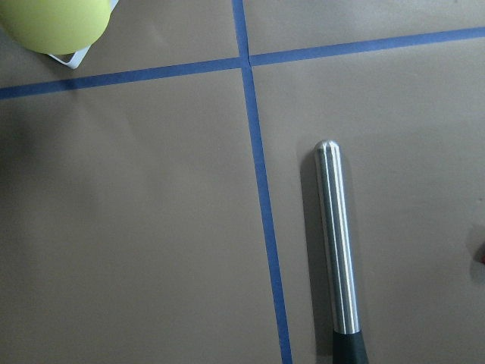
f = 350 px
distance camera to the metal rod at pixel 327,149: 313 mm
the metal rod at pixel 327,149 end-to-end length: 174 mm
width of the metal rod at pixel 327,149 in scene: 20 mm
